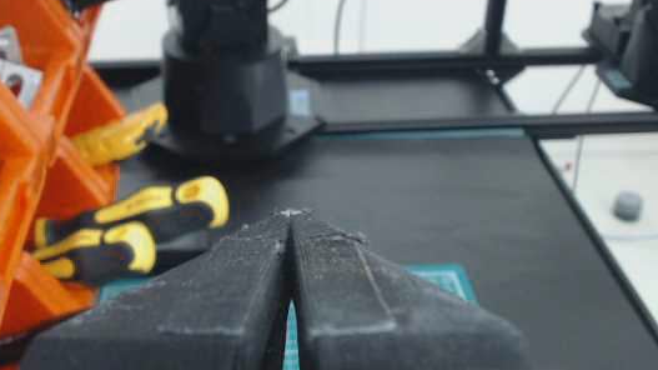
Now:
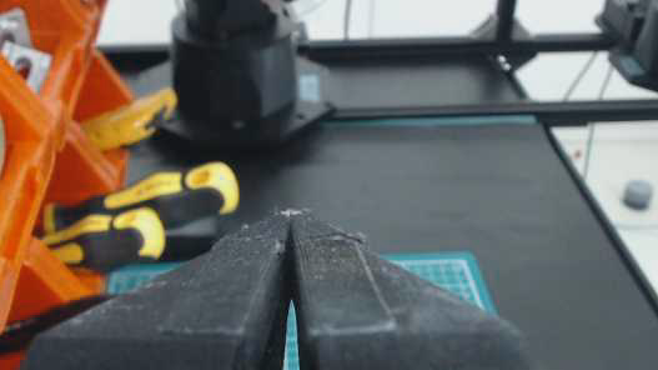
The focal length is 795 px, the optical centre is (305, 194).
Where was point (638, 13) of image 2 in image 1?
[624, 26]
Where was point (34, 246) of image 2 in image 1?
[25, 261]
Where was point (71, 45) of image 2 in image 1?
[62, 62]
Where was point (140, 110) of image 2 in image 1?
[131, 125]
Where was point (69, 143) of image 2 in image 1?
[60, 158]
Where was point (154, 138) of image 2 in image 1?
[145, 153]
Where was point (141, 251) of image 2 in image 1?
[131, 266]
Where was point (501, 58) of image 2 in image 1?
[490, 72]
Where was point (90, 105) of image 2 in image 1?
[81, 121]
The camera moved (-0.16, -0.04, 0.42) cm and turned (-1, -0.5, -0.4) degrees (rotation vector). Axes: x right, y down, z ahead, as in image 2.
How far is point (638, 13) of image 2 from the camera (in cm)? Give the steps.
Match in image 1: (624, 26)
Lens distortion: small
With the camera's turn undone = (624, 26) rotated by (1, 0.5, 0.4) degrees = (635, 13)
Shift in x = 635 - 638 = -3 px, too small to triangulate
Depth by eye ≈ 90.2 cm
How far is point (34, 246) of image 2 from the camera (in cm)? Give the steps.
Match in image 1: (25, 261)
Lens distortion: small
With the camera's turn undone = (25, 261) rotated by (1, 0.5, 0.4) degrees = (33, 245)
Shift in x = 33 - 34 = -1 px, too small to triangulate
Depth by eye ≈ 33.8 cm
